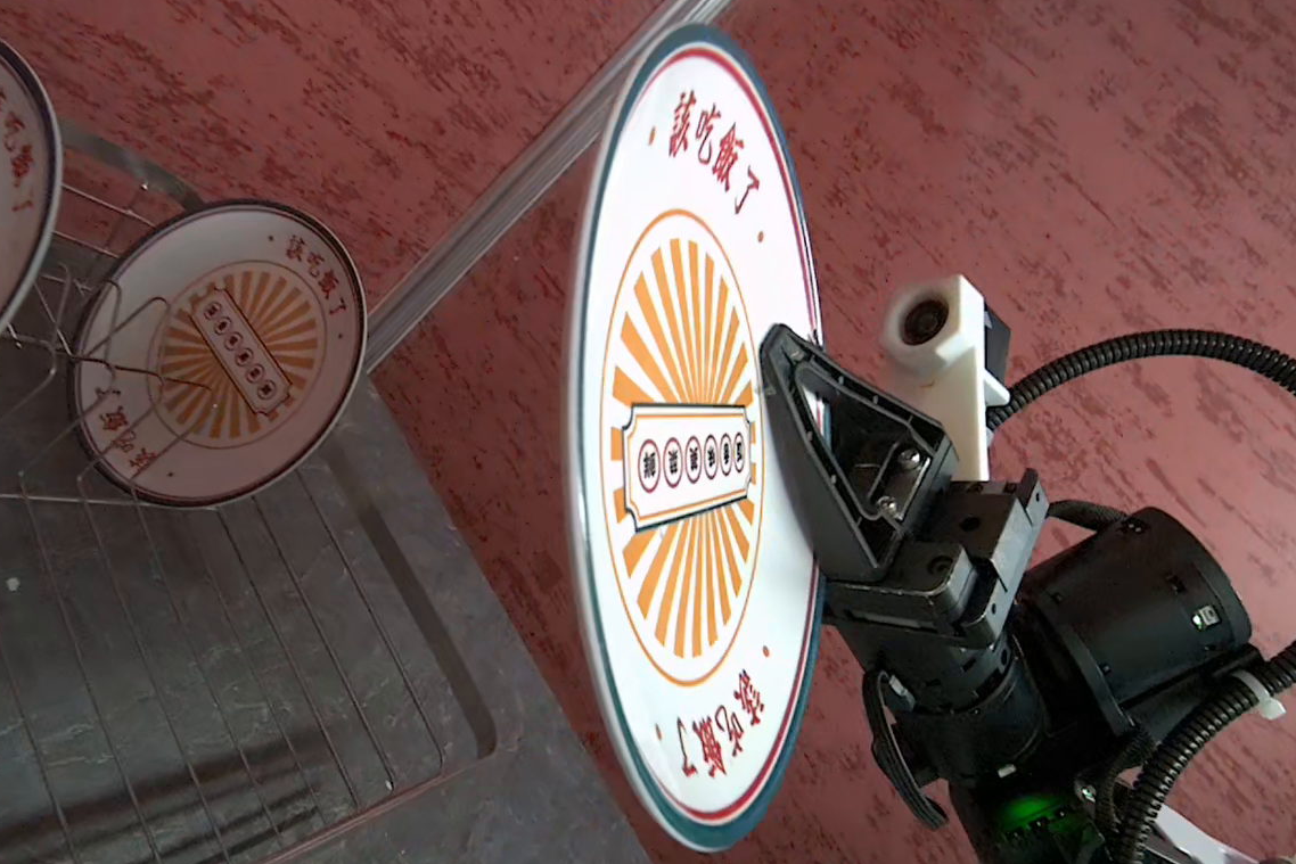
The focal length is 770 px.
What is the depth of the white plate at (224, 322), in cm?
41.8
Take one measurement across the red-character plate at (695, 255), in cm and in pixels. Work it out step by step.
Actual size ≈ 16.2 cm
Edge pixels: (691, 846), (694, 26)
Apparent size = √((694 - 691)² + (846 - 26)²) = 820 px
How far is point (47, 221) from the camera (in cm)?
26.9
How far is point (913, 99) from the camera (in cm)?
72.4
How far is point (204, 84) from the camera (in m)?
0.564
